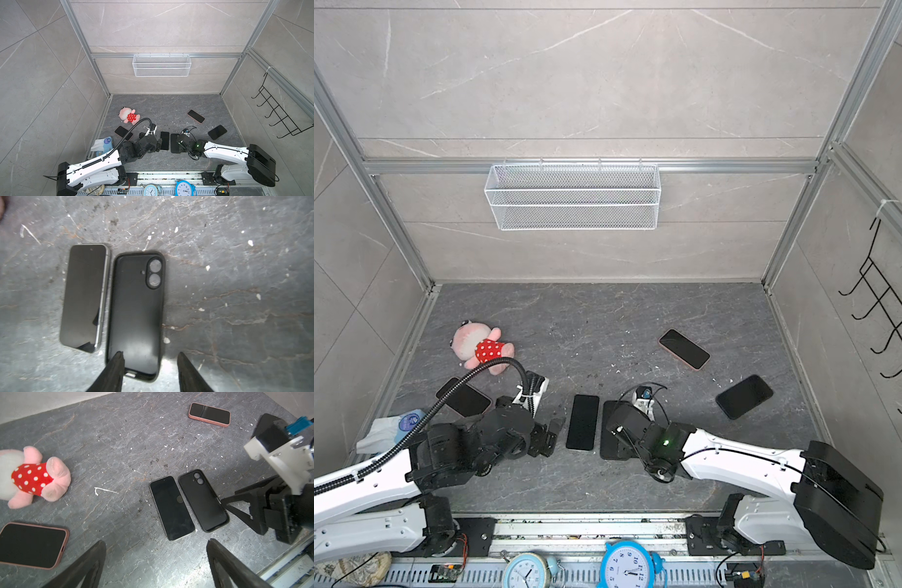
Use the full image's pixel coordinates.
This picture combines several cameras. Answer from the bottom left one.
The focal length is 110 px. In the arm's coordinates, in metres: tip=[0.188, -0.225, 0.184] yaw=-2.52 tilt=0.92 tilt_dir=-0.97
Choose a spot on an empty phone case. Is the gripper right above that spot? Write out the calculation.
Empty phone case: pixel (203, 500)
Where the gripper would land: (154, 544)
Offset right in the picture ≈ 0.128 m
Offset up in the picture ≈ 0.098 m
Picture right, in the arm's axes = (cos(yaw), sin(yaw)) = (cos(-2.52), sin(-2.52)) = (-0.813, -0.582)
Picture up, in the arm's axes = (-sin(yaw), cos(yaw)) = (0.582, -0.813)
Move = offset right × picture right + offset up × picture up = 0.128 × (-0.813, -0.582) + 0.098 × (0.582, -0.813) = (-0.047, -0.154) m
New position = tip + move = (0.188, -0.225) + (-0.047, -0.154) = (0.141, -0.379) m
Length of the move = √((-0.047)² + (-0.154)²) = 0.161 m
Lined up (within 0.02 m)? 0.161 ≥ 0.02, so no
